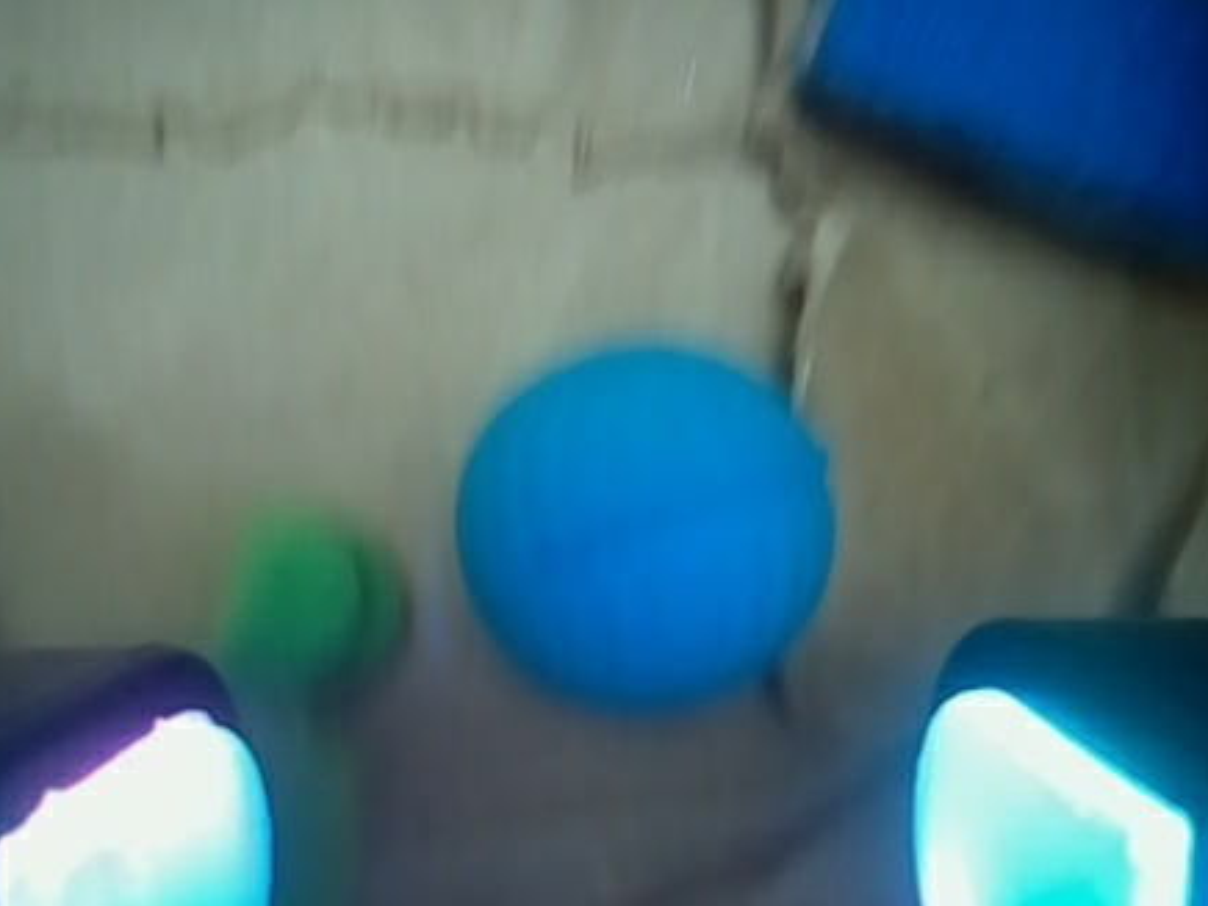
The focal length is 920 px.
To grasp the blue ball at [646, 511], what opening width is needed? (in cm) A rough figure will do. It measures about 4 cm.
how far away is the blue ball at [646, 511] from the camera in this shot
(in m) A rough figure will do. It's 0.09 m away.
